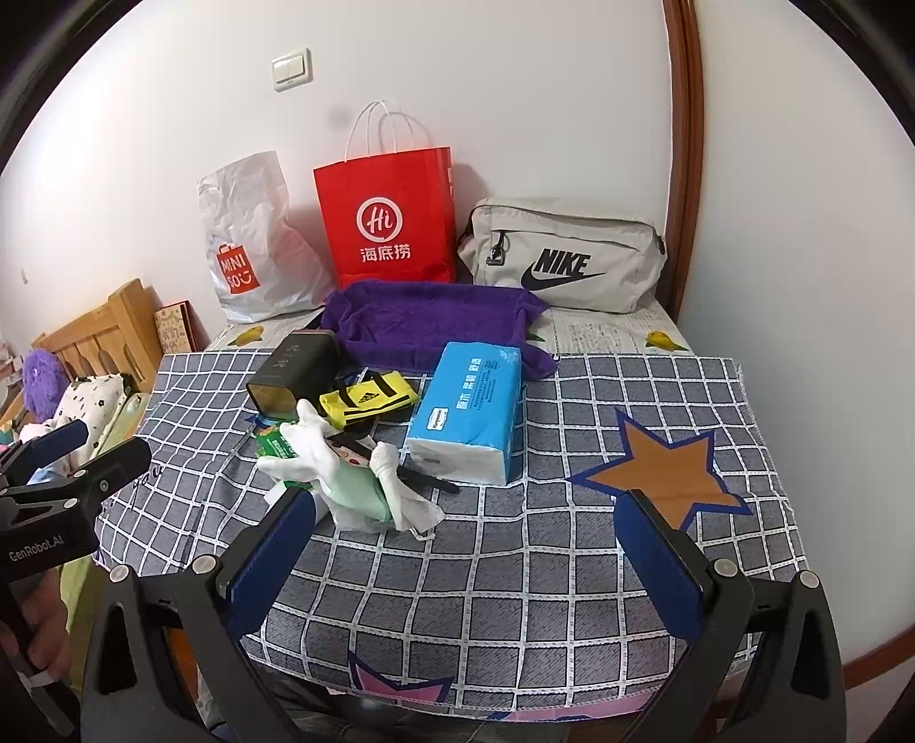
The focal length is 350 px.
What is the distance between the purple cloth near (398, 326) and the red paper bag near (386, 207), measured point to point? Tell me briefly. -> It comes to 8.5 inches.
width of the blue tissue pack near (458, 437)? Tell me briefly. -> Maybe 3.6 inches.
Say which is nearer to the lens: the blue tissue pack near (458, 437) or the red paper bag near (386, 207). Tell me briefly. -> It's the blue tissue pack.
